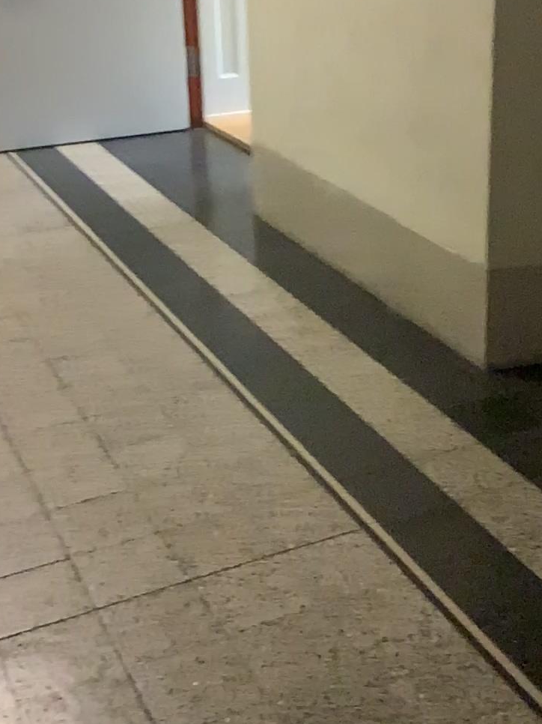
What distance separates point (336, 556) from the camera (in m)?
2.60

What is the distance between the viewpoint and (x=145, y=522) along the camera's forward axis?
108 inches

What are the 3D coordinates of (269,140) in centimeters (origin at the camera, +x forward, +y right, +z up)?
(444, -1, 83)

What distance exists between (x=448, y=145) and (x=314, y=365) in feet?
2.40

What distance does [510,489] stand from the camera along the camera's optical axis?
2.81 meters

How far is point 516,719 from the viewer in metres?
2.13

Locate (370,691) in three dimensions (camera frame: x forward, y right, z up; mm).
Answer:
(2214, 178, -585)

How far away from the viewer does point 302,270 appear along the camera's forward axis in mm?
4134

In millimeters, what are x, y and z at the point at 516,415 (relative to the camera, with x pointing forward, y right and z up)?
(3128, 638, -139)

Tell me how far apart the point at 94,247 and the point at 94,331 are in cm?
79

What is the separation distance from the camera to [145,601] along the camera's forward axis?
2475 mm

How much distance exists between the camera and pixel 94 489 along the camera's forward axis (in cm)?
287

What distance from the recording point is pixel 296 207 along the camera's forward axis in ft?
14.3

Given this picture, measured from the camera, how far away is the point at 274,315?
378 centimetres
